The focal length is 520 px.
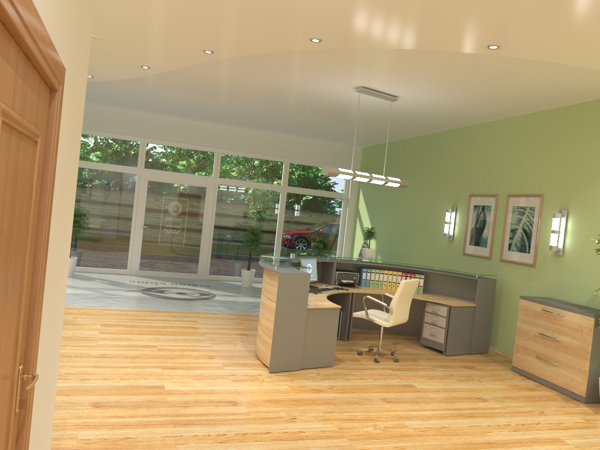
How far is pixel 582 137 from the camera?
6.55 metres

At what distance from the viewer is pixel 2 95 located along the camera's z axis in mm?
1103

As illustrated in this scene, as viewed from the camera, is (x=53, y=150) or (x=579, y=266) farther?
(x=579, y=266)

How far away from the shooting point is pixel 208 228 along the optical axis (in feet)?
38.7

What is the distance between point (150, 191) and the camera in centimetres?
1139

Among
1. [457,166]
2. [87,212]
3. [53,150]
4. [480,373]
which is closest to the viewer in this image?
[53,150]

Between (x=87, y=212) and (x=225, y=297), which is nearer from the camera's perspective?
(x=225, y=297)

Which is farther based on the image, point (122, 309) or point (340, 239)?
point (340, 239)

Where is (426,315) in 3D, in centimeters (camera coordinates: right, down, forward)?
(180, 129, 740)

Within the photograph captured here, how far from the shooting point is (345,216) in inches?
506

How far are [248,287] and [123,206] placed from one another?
323cm

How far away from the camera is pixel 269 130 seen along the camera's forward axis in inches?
460

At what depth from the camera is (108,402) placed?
4265 millimetres

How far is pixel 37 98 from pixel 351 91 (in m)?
6.15

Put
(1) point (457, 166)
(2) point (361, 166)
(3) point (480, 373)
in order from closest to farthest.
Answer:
(3) point (480, 373), (1) point (457, 166), (2) point (361, 166)

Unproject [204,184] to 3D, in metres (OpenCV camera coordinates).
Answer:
(-2.16, -0.91, 11.73)

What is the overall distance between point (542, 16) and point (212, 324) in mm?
5601

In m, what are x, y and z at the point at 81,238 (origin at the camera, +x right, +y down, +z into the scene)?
(-4.62, 0.28, 11.00)

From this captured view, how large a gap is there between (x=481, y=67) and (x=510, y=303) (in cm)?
353

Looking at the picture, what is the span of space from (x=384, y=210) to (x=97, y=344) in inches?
278

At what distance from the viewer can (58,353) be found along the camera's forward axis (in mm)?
2709

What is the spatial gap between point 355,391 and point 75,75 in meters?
4.05

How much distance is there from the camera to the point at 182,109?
1012cm
